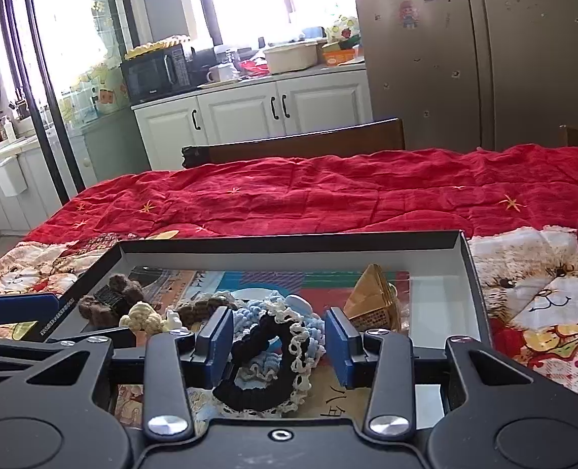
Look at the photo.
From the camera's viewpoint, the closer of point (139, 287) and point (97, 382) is point (97, 382).
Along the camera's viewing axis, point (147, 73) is 186.8 centimetres out.
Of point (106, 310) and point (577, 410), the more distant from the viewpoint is point (106, 310).
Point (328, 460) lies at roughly 5.0 centimetres from the camera.
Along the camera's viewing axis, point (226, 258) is 32.8 centimetres out.
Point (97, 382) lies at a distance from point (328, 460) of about 4.8 centimetres.
